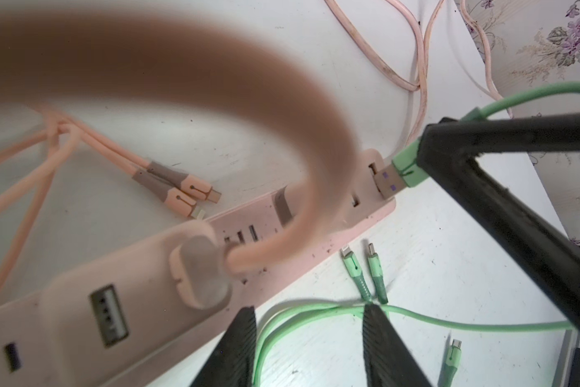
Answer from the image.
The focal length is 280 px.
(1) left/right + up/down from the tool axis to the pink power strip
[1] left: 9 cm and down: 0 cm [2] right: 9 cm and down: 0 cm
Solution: [1] left: 9 cm and down: 0 cm
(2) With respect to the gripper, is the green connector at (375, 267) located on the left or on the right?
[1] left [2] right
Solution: [2] right
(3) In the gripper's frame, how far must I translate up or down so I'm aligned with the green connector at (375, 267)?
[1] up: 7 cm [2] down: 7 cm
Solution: [2] down: 7 cm
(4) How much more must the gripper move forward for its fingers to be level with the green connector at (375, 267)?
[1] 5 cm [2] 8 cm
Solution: [2] 8 cm
